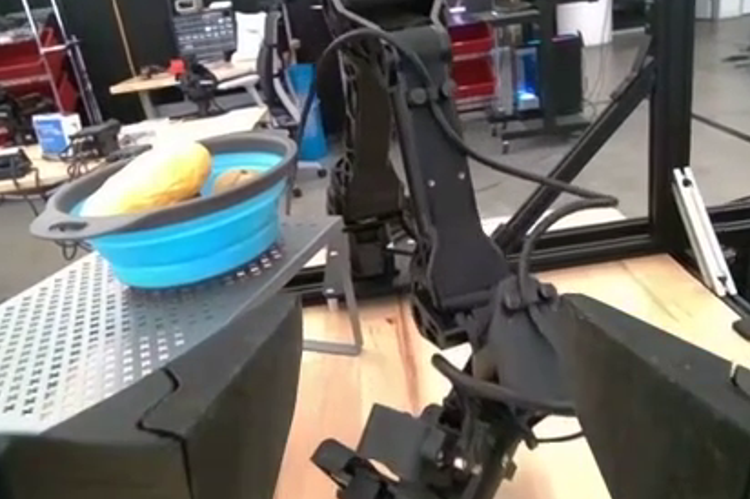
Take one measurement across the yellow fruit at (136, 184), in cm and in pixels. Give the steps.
Actual span ≈ 10.4 cm
Edges: (84, 202), (212, 160)
Span in pixels = √((212 − 84)² + (202 − 160)²) = 135 px
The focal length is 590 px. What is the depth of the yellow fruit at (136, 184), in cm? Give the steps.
Depth = focal length × actual span ÷ span in pixels = 590 × 10.4 ÷ 135 = 45.5 cm
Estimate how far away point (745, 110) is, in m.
3.77
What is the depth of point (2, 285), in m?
2.85
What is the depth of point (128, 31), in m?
3.93
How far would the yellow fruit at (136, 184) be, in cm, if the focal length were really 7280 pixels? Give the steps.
Depth = focal length × actual span ÷ span in pixels = 7280 × 10.4 ÷ 135 = 560.8 cm
